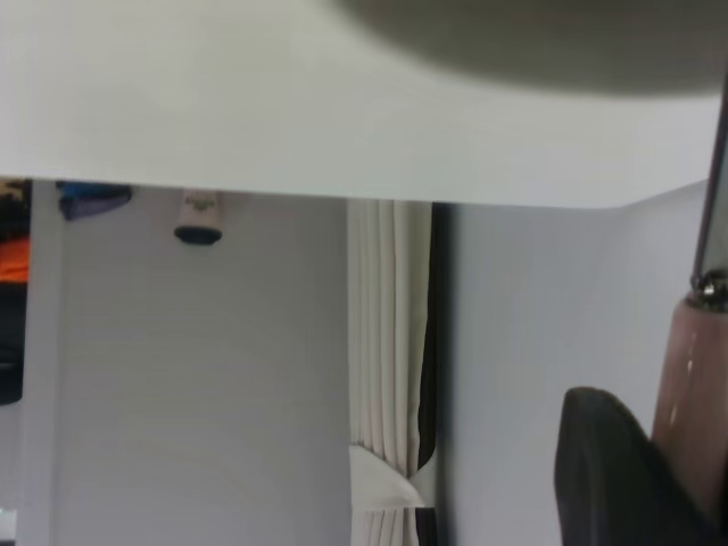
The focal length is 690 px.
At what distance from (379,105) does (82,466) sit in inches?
41.68

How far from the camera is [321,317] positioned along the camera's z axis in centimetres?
128.1

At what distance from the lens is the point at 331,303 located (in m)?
1.286

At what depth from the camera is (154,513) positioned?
1.206 m

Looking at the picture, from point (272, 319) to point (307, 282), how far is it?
0.093 metres

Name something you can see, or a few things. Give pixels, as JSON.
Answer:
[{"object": "pink handle", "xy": [688, 388]}]

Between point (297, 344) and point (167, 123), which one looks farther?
point (297, 344)

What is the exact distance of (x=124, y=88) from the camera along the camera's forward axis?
34.8 cm

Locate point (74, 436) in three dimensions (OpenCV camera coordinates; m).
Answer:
(-0.502, 0.262, 1.188)

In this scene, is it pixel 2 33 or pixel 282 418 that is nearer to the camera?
pixel 2 33

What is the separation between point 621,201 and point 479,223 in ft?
1.257

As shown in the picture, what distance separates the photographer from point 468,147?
1.296 feet

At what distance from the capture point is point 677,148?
384 millimetres

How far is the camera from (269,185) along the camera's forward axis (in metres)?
0.503

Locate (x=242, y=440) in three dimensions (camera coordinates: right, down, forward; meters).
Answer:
(-0.229, 0.283, 1.240)

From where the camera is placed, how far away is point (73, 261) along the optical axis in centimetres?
120.6

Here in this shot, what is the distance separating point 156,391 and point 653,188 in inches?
38.25

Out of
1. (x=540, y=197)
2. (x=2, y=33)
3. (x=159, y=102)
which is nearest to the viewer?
(x=2, y=33)
